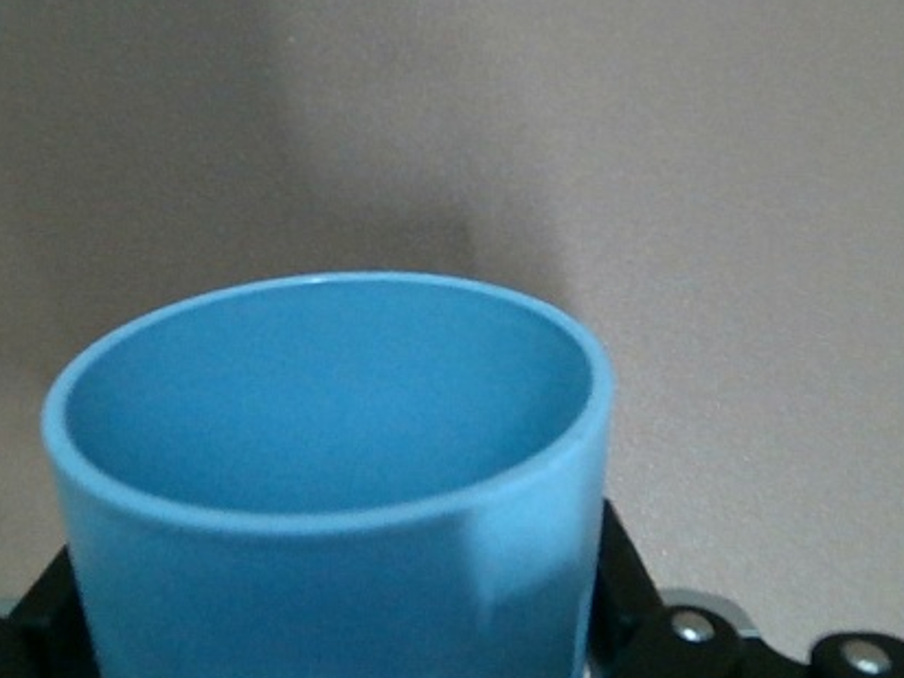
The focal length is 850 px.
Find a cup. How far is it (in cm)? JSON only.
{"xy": [332, 477], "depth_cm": 16.4}
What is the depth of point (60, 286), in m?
0.169
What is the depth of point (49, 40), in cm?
16.8
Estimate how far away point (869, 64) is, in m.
0.178
